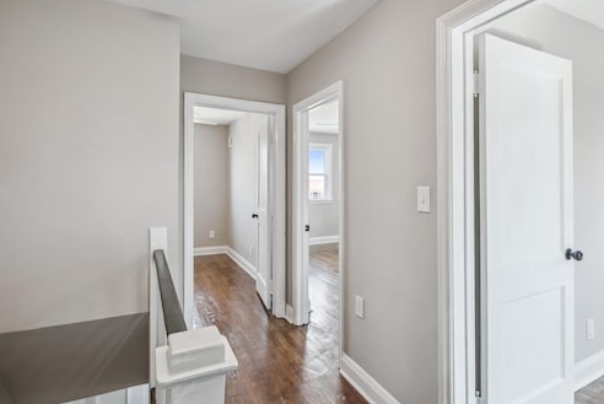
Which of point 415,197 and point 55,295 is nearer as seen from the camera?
point 415,197

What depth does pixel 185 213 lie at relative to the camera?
108 inches

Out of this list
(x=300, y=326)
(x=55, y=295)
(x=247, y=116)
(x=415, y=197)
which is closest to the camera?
(x=415, y=197)

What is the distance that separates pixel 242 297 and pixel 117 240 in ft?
7.12

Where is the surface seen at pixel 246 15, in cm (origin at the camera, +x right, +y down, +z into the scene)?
(-36, -124, 210)

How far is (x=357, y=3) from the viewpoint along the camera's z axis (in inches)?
74.0

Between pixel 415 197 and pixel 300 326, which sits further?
pixel 300 326

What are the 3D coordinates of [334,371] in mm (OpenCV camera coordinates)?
(252, 1231, 2372)

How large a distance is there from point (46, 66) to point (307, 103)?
1.73 metres

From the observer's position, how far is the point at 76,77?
1.95m

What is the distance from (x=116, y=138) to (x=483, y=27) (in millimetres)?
2089

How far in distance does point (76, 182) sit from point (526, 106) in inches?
99.9

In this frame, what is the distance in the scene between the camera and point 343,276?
2.31m

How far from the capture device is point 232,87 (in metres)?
2.98

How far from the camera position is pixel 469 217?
1.43m

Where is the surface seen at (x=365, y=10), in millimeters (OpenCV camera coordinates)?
(412, -1228, 1959)

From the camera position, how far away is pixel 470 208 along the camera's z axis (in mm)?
1434

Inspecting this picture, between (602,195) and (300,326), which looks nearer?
(602,195)

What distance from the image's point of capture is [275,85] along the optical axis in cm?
319

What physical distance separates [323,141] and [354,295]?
5.09 meters

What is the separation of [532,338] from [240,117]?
16.3ft

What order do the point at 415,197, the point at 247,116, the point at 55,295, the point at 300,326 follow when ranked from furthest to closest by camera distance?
the point at 247,116 → the point at 300,326 → the point at 55,295 → the point at 415,197

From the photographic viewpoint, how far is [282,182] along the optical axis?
3.24 metres
